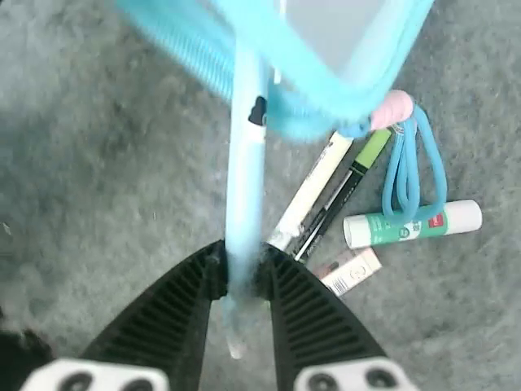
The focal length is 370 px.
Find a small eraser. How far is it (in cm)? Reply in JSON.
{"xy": [350, 271], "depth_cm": 23.4}
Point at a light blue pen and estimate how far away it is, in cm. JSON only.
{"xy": [245, 164], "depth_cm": 11.7}
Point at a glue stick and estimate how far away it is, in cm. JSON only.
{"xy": [412, 223], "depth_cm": 22.8}
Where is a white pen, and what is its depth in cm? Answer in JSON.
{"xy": [313, 191], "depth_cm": 22.4}
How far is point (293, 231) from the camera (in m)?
0.234
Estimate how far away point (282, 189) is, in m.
0.231
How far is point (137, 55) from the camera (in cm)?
20.7
